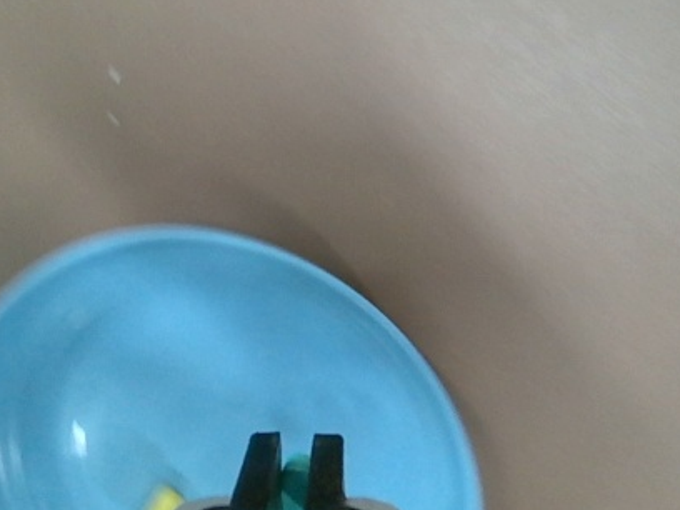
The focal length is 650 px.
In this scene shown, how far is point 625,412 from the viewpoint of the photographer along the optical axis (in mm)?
227

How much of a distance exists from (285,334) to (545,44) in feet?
0.433

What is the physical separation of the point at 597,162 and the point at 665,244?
0.116 ft

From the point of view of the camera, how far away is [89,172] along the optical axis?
0.238 meters

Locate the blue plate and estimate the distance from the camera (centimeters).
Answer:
[132,354], 24.5 centimeters

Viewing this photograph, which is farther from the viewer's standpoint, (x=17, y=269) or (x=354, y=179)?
(x=17, y=269)

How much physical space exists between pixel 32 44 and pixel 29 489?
0.566 feet

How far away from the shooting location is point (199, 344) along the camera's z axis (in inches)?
9.46

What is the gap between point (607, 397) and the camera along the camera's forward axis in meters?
0.227

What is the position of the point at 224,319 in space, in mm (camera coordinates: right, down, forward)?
(-42, 23, 236)

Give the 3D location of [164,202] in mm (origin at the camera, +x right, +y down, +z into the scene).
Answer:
(-64, -19, 236)

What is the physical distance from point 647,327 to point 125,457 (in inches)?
7.84

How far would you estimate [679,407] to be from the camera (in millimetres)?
224

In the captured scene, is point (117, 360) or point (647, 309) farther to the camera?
point (117, 360)

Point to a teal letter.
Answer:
(294, 489)

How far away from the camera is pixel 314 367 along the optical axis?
235mm

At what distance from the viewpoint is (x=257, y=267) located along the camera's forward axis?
228 mm

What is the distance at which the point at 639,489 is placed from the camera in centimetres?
23.2
